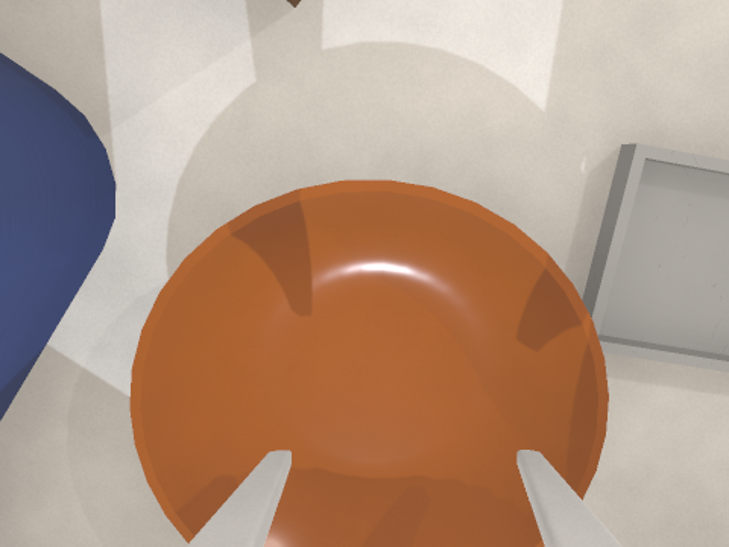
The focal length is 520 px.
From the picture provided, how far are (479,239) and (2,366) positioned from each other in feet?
0.47

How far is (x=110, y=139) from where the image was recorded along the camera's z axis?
165 millimetres

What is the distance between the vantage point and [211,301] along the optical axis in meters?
0.16

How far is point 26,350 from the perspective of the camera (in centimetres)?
16.9

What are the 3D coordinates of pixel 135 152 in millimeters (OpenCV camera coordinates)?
(-70, -37, 166)

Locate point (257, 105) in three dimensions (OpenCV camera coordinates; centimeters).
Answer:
(-3.2, -5.1, 16.0)

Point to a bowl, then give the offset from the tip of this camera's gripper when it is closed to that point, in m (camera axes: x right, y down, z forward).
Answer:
(369,371), offset (-0.010, -0.020, 0.025)

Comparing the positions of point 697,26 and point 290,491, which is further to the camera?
point 290,491

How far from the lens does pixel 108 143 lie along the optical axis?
0.17m

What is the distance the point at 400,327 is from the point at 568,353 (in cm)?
5.3

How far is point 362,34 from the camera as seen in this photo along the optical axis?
15.4cm

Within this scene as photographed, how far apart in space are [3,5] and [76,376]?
11.5cm

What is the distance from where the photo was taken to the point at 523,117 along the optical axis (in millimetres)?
156

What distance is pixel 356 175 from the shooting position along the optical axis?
163 mm

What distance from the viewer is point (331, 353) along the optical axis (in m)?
0.17

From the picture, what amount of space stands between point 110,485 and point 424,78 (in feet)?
0.58
